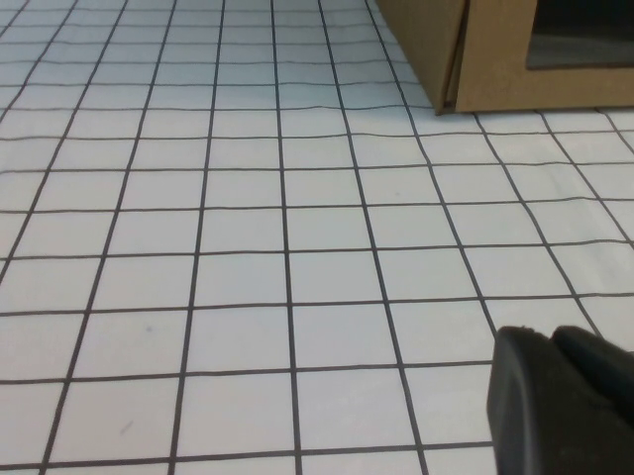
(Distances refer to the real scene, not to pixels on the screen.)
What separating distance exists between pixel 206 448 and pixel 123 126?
25.9 centimetres

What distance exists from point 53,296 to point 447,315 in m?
0.190

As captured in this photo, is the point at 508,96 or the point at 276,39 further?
the point at 276,39

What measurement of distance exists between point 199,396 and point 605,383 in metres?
0.189

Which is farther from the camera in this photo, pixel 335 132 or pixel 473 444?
pixel 335 132

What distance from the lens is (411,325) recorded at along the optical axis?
28.4cm

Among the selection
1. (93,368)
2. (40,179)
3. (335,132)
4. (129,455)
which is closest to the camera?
(129,455)

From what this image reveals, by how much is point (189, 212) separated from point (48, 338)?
0.349 ft

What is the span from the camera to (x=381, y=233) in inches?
13.24

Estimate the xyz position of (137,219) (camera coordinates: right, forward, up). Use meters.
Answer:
(-0.102, 0.340, 0.014)

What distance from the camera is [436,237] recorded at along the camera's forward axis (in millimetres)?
335

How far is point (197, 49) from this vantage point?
517 mm

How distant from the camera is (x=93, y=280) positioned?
30.3 centimetres

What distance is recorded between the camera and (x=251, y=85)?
0.470 m

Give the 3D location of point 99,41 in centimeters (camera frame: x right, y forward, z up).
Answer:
(-18.9, 52.5, 17.5)

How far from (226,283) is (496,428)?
206 millimetres

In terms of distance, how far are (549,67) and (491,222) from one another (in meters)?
0.144

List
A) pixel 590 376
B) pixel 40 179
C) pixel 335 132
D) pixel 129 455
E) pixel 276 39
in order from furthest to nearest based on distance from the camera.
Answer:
pixel 276 39
pixel 335 132
pixel 40 179
pixel 129 455
pixel 590 376

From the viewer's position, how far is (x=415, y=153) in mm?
399

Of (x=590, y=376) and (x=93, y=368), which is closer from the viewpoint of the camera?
(x=590, y=376)

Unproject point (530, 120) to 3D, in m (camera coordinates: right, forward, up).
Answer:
(0.152, 0.437, 0.089)

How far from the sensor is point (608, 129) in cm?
42.9

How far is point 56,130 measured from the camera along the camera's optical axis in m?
0.411
